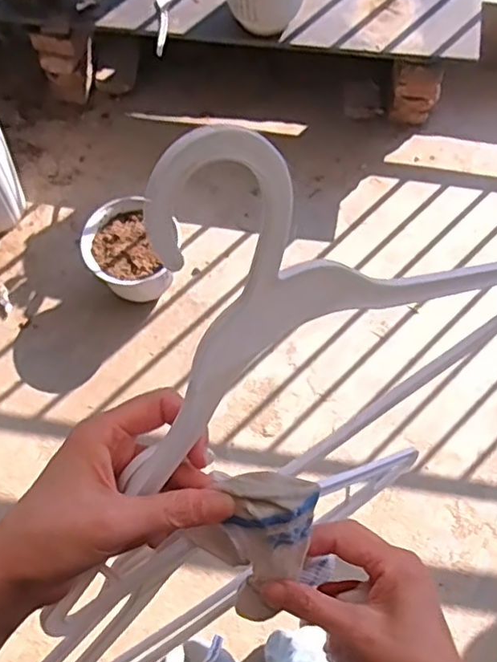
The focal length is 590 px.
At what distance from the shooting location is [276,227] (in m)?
0.272

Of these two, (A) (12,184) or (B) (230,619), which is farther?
(A) (12,184)

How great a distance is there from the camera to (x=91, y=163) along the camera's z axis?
1880 millimetres

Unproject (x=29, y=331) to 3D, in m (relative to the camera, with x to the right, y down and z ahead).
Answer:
(-0.597, 0.013, 1.649)

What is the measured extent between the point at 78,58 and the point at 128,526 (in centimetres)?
181.8

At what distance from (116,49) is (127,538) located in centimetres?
184.7

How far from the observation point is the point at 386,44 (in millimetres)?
1629

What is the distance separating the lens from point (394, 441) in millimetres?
1443

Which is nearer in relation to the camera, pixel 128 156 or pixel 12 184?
pixel 12 184

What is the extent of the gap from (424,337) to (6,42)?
150.0cm

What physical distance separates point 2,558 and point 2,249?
161.2cm

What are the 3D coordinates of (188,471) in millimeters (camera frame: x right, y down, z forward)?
(-33, 78, 314)

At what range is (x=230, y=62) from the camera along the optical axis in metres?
1.932

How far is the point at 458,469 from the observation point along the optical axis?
141.8 centimetres

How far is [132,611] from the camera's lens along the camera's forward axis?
36.8 cm

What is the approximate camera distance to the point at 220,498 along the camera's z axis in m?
0.297

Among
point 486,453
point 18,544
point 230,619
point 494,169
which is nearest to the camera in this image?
point 18,544

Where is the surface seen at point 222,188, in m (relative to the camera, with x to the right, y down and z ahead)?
(-0.069, -0.364, 1.701)

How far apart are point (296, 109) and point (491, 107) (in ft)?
1.875

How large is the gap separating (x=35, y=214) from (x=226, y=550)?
1.615 meters

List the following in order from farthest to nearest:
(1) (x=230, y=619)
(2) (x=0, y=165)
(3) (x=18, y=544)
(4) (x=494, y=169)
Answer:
(4) (x=494, y=169)
(2) (x=0, y=165)
(1) (x=230, y=619)
(3) (x=18, y=544)

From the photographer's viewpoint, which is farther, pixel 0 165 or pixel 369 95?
pixel 369 95

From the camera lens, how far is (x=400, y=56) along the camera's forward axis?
1.647 m
